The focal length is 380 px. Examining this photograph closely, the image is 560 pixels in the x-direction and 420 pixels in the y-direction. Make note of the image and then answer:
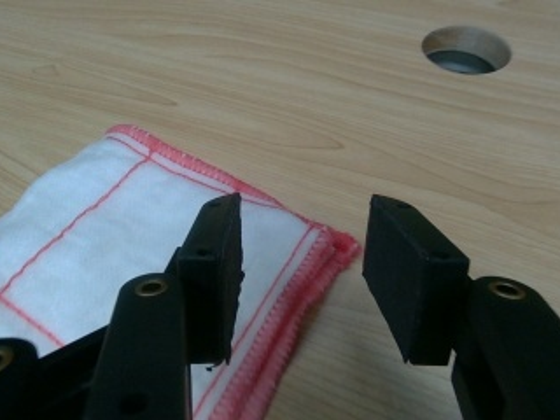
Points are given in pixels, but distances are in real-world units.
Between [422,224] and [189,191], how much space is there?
0.366 feet

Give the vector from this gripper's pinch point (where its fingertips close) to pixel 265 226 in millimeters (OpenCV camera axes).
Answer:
(-11, -2, 40)

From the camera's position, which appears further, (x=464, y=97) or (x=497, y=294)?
(x=464, y=97)

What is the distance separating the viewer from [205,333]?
7.4cm

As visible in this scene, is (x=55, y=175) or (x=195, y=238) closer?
(x=195, y=238)

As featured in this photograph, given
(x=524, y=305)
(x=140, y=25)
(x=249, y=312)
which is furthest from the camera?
(x=140, y=25)

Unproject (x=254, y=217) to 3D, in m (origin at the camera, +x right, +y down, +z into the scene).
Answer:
(-0.011, 0.003, 0.156)

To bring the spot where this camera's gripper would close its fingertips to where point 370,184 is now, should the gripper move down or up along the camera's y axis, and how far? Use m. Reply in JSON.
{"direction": "up", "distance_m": 0.020}

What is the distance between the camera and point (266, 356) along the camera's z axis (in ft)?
0.421

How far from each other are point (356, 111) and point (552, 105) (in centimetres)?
9.9

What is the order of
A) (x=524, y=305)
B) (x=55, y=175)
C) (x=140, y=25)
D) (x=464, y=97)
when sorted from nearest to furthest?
(x=524, y=305)
(x=55, y=175)
(x=464, y=97)
(x=140, y=25)

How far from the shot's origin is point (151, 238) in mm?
153

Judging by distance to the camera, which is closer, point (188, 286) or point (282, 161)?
point (188, 286)

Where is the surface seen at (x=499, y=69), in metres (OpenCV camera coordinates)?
(0.130, -0.084, 0.229)

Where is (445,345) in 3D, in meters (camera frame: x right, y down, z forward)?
(0.032, 0.026, 0.075)

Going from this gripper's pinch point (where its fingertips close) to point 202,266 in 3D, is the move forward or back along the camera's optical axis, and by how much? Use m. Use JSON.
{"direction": "back", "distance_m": 0.043}

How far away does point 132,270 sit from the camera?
14.1cm

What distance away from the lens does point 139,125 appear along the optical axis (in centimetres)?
20.6

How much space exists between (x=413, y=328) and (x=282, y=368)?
0.226ft

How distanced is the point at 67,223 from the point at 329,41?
186mm

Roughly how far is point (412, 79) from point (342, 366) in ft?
0.530

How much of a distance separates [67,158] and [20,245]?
6.3 centimetres

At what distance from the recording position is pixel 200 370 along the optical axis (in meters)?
0.125

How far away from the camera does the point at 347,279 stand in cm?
15.0

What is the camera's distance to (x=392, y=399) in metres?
0.125

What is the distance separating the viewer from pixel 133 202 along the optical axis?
0.163 m

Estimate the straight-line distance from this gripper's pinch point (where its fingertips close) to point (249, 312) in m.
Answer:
0.040
